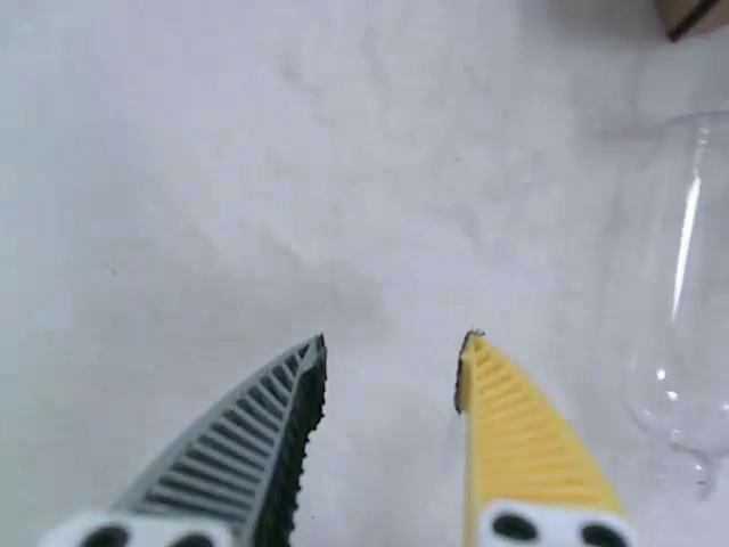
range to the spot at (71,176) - 0.224 meters
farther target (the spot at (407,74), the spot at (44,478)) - the spot at (44,478)
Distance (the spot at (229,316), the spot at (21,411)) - 0.116 meters
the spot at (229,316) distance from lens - 0.211 meters
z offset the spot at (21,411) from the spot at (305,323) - 0.032 meters
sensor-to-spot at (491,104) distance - 0.184 meters
